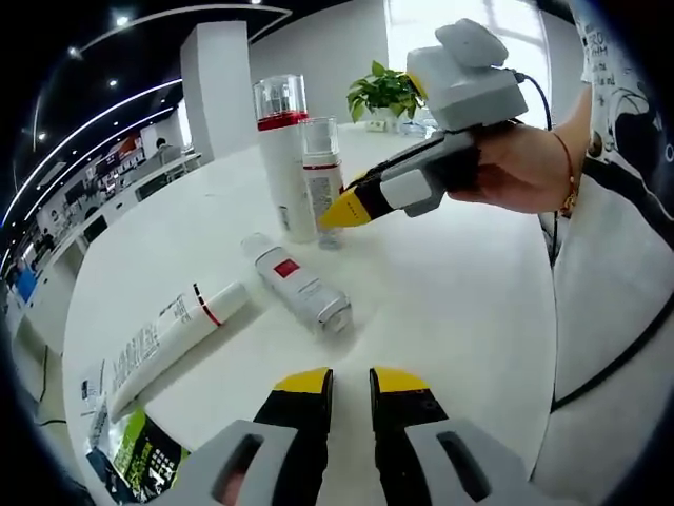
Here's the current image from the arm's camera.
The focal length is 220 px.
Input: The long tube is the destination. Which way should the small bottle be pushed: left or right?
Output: left
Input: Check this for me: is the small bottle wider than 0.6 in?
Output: yes
